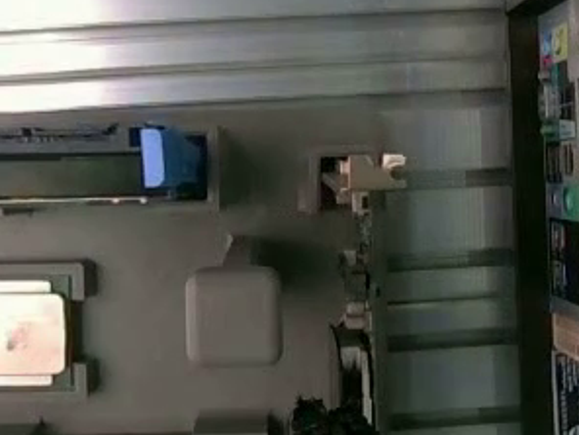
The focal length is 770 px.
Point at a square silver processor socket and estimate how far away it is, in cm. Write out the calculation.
Location: (16, 324)
Edge pixels: (20, 285), (20, 385)
Size in the image = 385 − 285 = 100 px
True size ≈ 4.7 cm
Depth = focal length × true size / size in the image = 770 × 4.7 / 100 = 36.2 cm
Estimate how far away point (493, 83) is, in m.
0.381
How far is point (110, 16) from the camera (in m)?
0.375
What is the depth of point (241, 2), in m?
0.377
